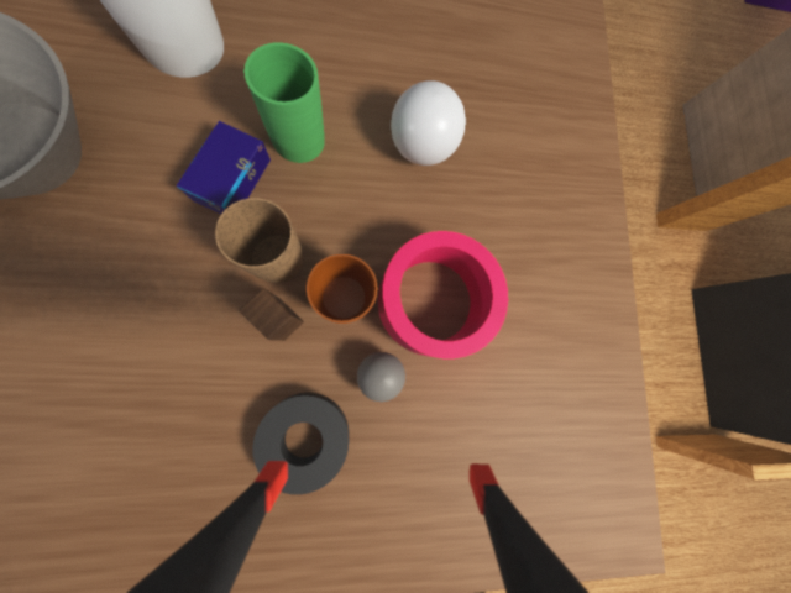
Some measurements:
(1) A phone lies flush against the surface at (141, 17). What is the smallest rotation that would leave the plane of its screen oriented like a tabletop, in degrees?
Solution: 89
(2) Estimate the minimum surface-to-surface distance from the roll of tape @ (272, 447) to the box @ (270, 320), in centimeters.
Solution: 4.6
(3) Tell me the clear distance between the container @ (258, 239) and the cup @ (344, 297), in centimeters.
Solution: 1.9
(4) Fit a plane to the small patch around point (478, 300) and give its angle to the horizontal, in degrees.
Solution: 90
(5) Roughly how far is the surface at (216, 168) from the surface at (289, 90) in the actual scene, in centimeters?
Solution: 9.3
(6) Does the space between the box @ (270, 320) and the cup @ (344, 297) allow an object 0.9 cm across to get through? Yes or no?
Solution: yes
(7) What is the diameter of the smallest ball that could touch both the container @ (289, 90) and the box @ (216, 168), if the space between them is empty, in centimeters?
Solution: 0.9
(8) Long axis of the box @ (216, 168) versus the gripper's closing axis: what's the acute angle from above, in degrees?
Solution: 67
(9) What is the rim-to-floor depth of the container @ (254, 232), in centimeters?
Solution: 6.4
